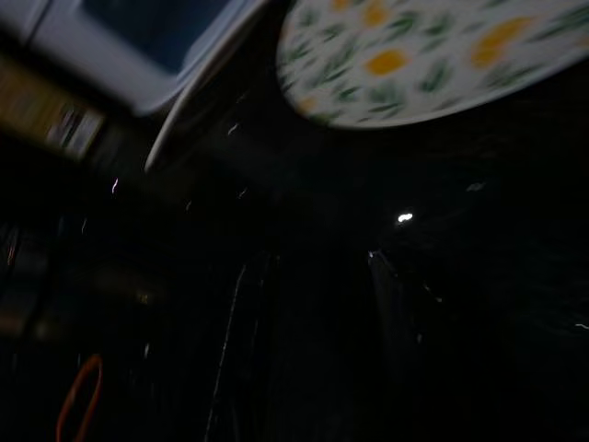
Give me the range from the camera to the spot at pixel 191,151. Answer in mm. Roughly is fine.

279

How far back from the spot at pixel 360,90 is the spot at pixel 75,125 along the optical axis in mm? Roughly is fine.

278

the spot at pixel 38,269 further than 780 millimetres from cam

No

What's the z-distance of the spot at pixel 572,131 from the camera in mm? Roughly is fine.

110

